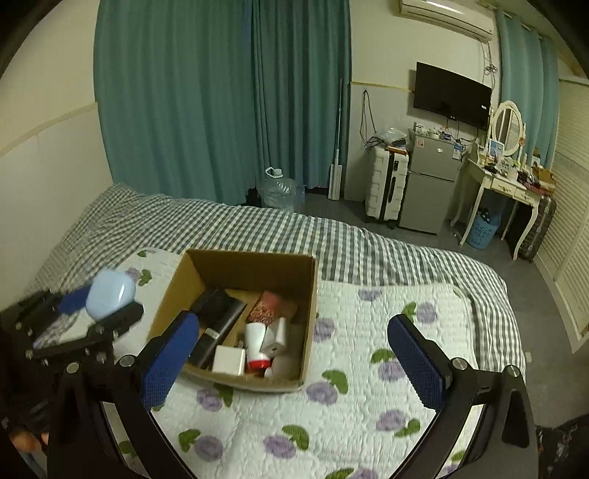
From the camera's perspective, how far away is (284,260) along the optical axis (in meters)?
0.341

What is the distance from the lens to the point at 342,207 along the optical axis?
2.076 meters

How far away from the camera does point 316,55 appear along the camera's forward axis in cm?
147.7

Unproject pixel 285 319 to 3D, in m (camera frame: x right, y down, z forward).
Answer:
(-0.014, 0.109, 0.331)

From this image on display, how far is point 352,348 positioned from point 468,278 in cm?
32.2

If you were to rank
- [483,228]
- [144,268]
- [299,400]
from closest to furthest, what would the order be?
[299,400], [144,268], [483,228]

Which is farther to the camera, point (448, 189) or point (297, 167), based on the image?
point (297, 167)

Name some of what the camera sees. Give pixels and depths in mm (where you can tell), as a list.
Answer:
- box (310, 291)
- grey checked bedsheet (367, 251): 479 mm
- water jug (279, 190)
- small fridge (428, 187): 1480 mm
- dressing table (504, 183)

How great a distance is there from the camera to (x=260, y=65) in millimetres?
1604

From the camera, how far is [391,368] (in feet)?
0.963

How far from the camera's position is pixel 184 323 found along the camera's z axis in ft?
0.296

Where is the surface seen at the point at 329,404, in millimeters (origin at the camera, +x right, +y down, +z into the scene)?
(50, 228, 269)

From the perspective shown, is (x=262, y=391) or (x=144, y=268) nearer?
(x=262, y=391)

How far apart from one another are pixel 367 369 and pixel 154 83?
1.516m

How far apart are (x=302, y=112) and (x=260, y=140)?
0.505 meters

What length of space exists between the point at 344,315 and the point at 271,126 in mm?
2107

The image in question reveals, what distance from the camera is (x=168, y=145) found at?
1.106m

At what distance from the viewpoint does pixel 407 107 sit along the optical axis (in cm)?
146.5
